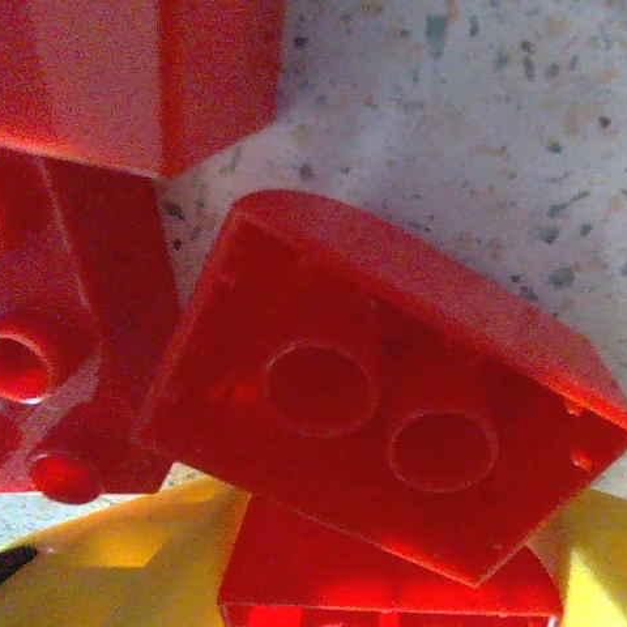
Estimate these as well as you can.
### I'd like to know the width of the small red plastic brick located at x=350, y=378.
It's about 4.8 cm across.

### Find the distance between the longer red lego located at x=295, y=574 and the small red plastic brick located at x=350, y=378.
approx 3.3 cm

### Can you tell how far the small red plastic brick located at x=350, y=378 is from the camera?
Estimated at 5.7 cm.

### the depth at the longer red lego located at x=295, y=574?
I'd estimate 7.1 cm.

